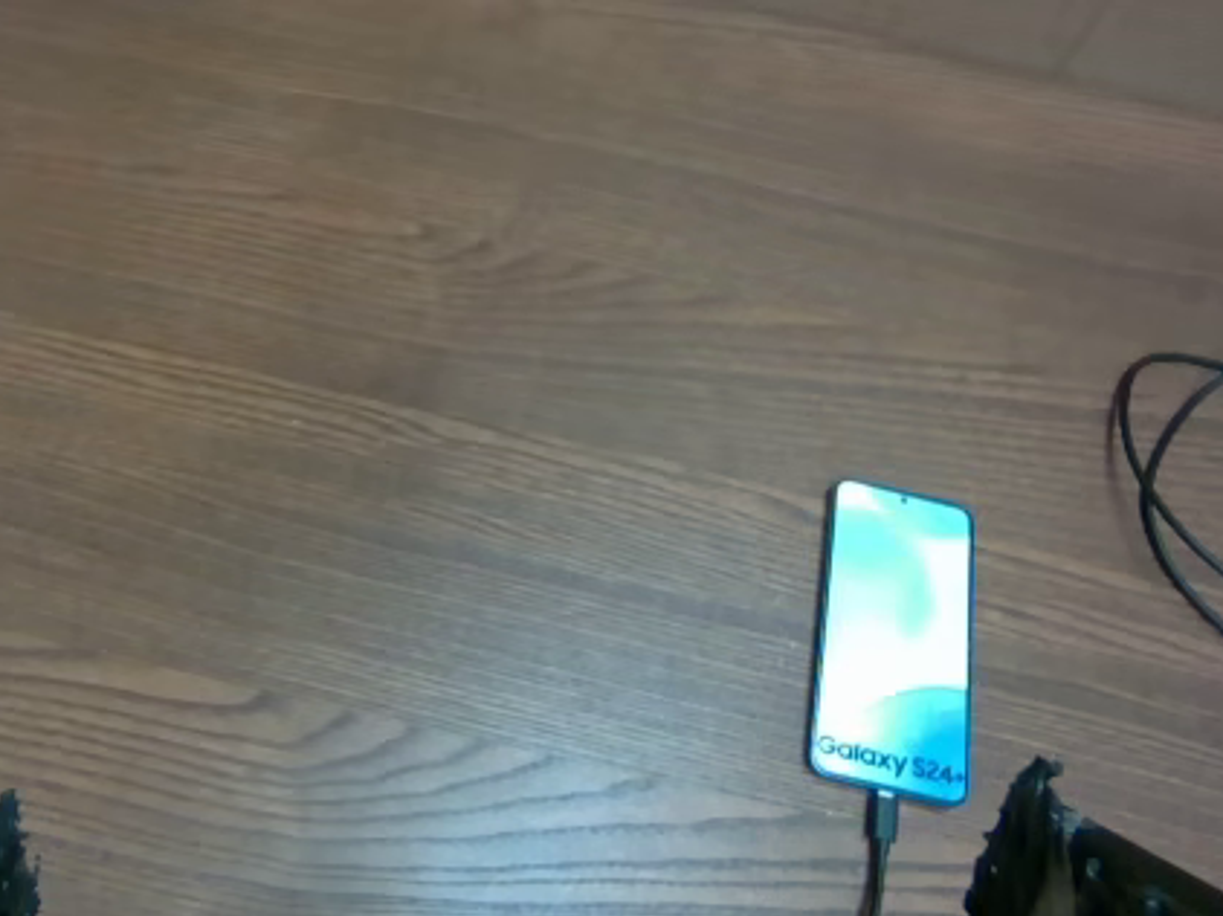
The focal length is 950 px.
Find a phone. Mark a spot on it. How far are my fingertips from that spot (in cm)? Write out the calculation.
Where the fingertips would meet: at (471, 857), depth ~ 9.5 cm
Phone: at (894, 662), depth ~ 45.8 cm
Forward = object depth - fingertip depth = 45.8 - 9.5 = 36.3 cm
Right of the fingertips ~ 20.3 cm
Down from the fingertips ~ 3.4 cm
Straight-line distance = sqrt(forward**2 + right**2 + down**2) = sqrt(36.3**2 + 20.3**2 + 3.4**2) = 41.7 cm
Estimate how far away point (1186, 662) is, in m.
0.479
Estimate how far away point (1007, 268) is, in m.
0.576
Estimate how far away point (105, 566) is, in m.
0.446
